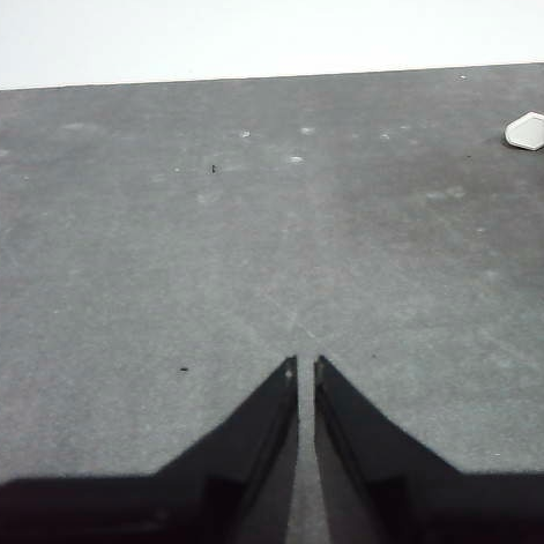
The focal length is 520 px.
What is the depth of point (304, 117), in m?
0.575
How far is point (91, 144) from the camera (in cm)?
52.5
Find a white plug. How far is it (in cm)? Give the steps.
Location: (531, 131)
Opposite edges: (524, 148), (530, 113)
Size in pixels = sqrt((530 - 524)^2 + (148 - 113)^2) = 36 px
True size ≈ 3.3 cm
Depth = focal length * true size / size in pixels = 520 * 3.3 / 36 = 47.7 cm
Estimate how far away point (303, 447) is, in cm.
23.8
